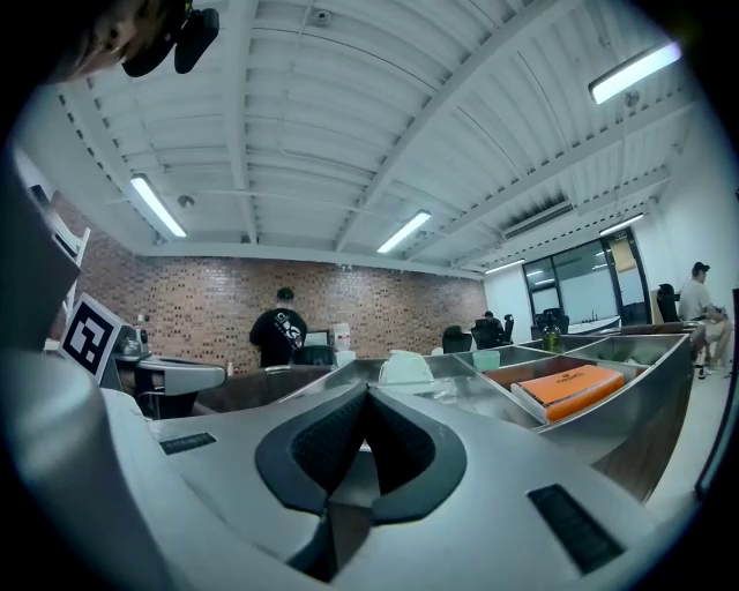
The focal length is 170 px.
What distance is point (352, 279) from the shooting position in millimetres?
3859

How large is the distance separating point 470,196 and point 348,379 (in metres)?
3.408

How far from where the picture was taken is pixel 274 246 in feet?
10.558

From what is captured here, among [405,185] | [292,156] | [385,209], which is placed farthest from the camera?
[385,209]

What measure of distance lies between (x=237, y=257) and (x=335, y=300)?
2.167 m

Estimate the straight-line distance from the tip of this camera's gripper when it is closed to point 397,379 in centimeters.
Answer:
41.9

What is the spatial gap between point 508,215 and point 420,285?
2.773 meters

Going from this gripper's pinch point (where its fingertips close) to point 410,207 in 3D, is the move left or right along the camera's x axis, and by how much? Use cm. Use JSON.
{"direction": "right", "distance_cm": 78.8}

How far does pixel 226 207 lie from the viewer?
2.185m

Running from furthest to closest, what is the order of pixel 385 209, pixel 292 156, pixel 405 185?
pixel 385 209 > pixel 405 185 > pixel 292 156

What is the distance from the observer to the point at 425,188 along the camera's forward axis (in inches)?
93.38

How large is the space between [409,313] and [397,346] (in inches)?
36.00

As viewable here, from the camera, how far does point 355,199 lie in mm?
2568

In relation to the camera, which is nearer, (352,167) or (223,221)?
(352,167)

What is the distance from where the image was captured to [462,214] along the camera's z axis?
9.852ft

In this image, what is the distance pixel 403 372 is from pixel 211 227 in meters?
4.042

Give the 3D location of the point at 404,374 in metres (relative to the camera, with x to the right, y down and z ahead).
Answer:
(0.111, 0.218, 0.476)

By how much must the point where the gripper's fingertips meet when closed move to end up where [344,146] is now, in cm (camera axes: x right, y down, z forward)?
(-24.6, -184.9, 152.2)

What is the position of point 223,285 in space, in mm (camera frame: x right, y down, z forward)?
(-2660, -262, 2696)

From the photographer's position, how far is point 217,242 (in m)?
2.707

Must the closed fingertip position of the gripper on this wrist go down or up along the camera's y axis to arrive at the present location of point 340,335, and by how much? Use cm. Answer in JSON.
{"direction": "down", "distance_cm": 61.3}

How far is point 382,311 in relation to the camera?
4.041 meters

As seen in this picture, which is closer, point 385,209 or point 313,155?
point 313,155

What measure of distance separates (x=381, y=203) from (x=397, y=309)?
247.7 centimetres

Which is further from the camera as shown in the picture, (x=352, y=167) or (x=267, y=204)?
(x=267, y=204)

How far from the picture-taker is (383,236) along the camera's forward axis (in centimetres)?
373.8

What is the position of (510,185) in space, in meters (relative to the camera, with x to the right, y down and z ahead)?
(2.418, -1.918, 2.090)
